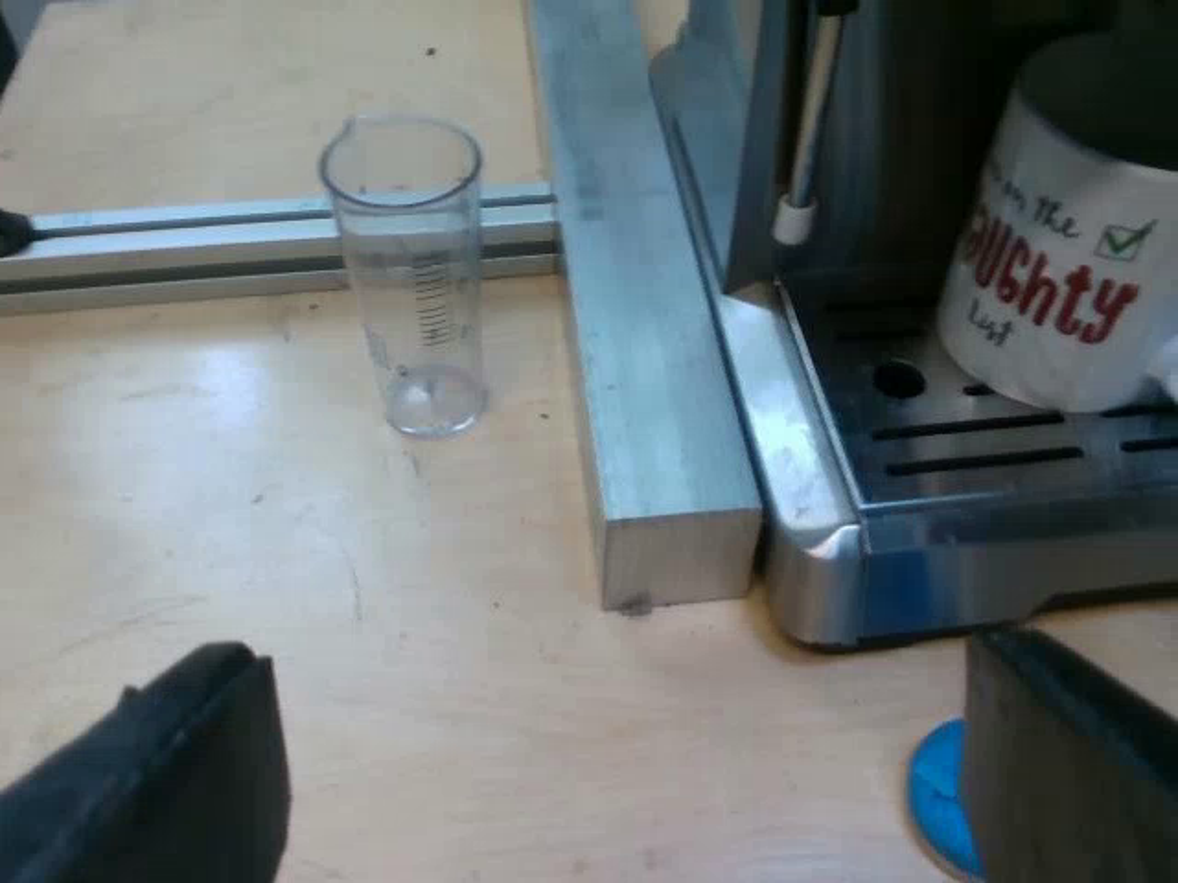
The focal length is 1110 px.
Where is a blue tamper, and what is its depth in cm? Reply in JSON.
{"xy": [939, 801], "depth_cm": 32.7}
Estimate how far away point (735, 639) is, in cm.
37.5
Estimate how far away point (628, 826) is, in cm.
33.2
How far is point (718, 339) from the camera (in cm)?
40.7
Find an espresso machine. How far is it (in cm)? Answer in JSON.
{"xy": [884, 111], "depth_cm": 36.2}
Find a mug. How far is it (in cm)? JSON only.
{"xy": [1077, 258], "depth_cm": 32.6}
